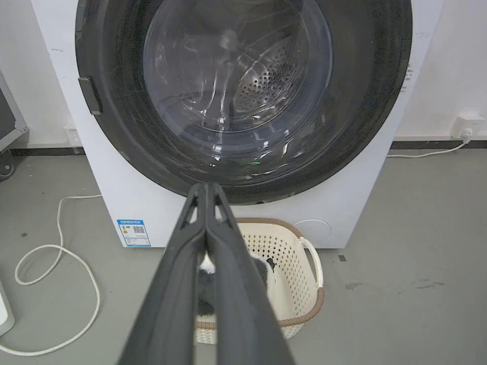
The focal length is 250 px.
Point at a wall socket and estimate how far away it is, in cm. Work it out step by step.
Pixel: (468, 120)
Endpoints: (461, 139), (474, 113)
Apparent size = sqrt((474 - 461)**2 + (139 - 113)**2) = 29 px
Physical size ~ 10.9 cm
Depth = focal length * physical size / apparent size = 250 * 10.9 / 29 = 94.0 cm
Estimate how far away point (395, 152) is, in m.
1.034
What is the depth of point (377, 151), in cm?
46.9
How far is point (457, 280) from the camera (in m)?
0.593
